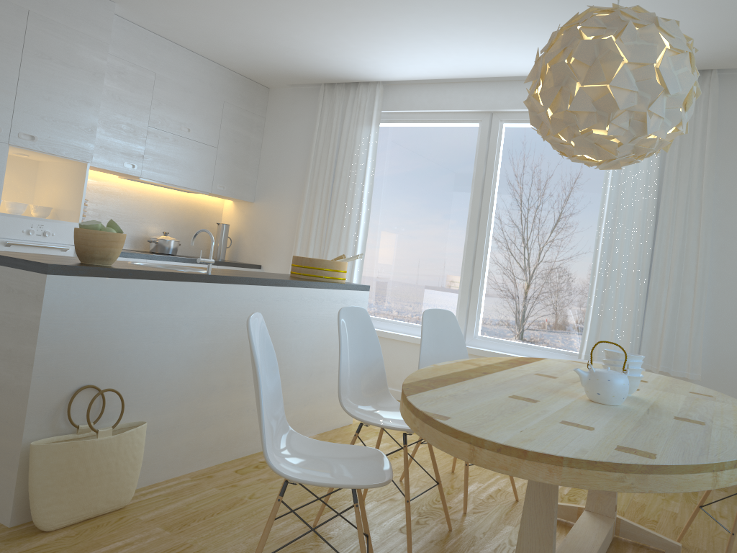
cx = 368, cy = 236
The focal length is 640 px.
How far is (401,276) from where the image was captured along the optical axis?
553cm

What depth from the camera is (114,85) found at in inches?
189

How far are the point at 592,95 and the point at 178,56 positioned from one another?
13.1ft

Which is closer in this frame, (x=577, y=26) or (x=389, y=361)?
(x=577, y=26)

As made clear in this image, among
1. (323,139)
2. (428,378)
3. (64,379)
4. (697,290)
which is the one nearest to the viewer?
(428,378)

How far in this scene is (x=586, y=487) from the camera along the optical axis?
4.69 feet

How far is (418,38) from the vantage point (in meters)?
4.46

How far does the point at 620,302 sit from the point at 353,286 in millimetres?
1882

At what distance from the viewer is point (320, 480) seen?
6.00 feet

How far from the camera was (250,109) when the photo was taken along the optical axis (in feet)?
20.2

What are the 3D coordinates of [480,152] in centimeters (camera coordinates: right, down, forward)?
(92, -69, 525)

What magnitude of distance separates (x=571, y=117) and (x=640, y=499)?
7.71 ft

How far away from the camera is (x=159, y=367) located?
2.82 m

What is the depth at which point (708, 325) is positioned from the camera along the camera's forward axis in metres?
4.27

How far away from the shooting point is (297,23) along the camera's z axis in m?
4.47

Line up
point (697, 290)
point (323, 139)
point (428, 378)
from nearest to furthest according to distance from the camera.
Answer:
point (428, 378)
point (697, 290)
point (323, 139)

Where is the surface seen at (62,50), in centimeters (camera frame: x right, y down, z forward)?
(-202, -123, 421)

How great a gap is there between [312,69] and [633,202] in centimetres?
284

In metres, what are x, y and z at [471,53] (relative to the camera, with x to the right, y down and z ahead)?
(0.74, -1.33, 4.62)

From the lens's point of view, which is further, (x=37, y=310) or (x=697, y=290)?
(x=697, y=290)

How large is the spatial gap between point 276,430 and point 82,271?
1.00 metres

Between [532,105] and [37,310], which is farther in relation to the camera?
[532,105]

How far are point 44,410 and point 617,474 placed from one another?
1986 millimetres
